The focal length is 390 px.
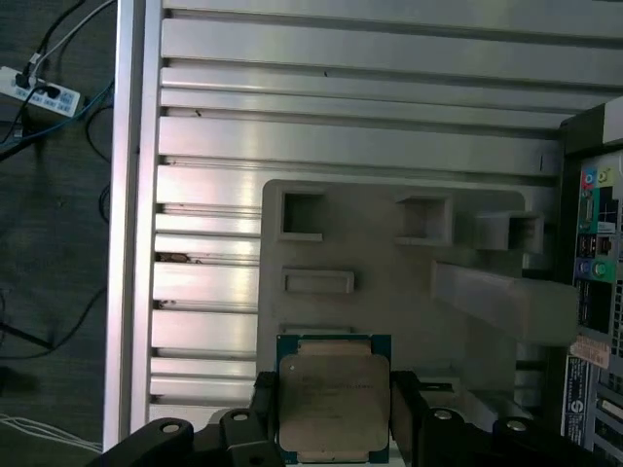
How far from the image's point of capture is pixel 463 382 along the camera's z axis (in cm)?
32.1

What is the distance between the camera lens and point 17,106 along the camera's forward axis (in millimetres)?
1069

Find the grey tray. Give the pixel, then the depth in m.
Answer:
[389,254], 0.315 m

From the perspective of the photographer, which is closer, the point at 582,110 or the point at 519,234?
the point at 519,234

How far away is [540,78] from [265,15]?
0.235 meters

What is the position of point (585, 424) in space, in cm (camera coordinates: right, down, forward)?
(22.5, 15.2, 31.1)

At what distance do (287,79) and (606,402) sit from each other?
13.89 inches

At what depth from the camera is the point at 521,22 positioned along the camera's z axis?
1.044 feet

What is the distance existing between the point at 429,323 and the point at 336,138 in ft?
0.561

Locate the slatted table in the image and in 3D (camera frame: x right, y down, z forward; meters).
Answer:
(341, 96), at (0.026, -0.118, 0.319)

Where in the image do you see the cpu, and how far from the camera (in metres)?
(335, 389), 0.147 metres

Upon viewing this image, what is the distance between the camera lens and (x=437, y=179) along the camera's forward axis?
12.66 inches

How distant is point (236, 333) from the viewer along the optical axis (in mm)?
319

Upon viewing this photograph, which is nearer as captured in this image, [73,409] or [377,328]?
[377,328]

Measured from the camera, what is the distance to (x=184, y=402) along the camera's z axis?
322 mm

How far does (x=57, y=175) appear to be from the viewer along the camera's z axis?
43.56 inches

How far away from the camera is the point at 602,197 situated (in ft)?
0.932

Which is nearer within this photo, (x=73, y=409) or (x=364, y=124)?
(x=364, y=124)

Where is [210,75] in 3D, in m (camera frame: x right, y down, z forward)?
(-0.081, -0.134, 0.313)

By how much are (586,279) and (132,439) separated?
0.328 m
